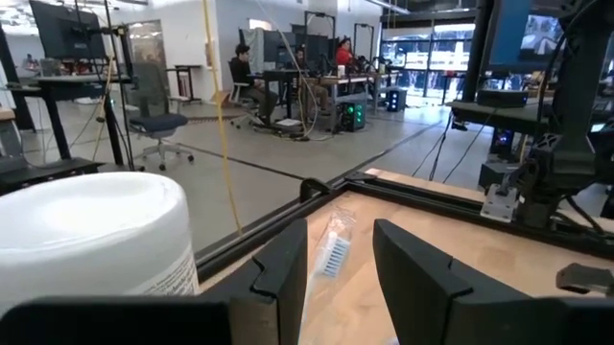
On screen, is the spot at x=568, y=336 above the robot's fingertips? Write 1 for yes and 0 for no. 0
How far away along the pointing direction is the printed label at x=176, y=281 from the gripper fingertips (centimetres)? 4.0 cm
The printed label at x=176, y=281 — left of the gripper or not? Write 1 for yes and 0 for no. 1
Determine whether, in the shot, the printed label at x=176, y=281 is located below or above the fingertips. below
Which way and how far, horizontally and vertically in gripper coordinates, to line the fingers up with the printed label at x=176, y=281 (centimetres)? left: 8.2 cm, then down: 5.4 cm
